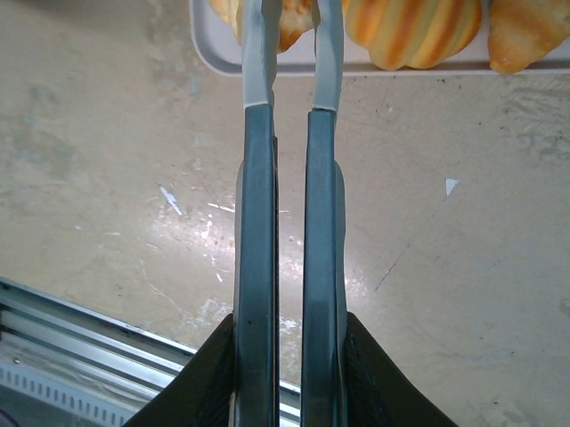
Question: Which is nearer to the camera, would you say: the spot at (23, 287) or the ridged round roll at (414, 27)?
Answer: the ridged round roll at (414, 27)

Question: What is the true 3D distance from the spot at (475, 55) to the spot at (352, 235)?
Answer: around 0.161 m

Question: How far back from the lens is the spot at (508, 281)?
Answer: around 0.284 m

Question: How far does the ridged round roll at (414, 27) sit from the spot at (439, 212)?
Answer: around 0.141 m

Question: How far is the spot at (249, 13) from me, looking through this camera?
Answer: around 0.095 m

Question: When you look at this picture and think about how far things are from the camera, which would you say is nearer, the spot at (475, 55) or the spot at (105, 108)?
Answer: the spot at (475, 55)

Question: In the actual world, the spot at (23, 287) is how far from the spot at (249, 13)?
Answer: around 0.431 m

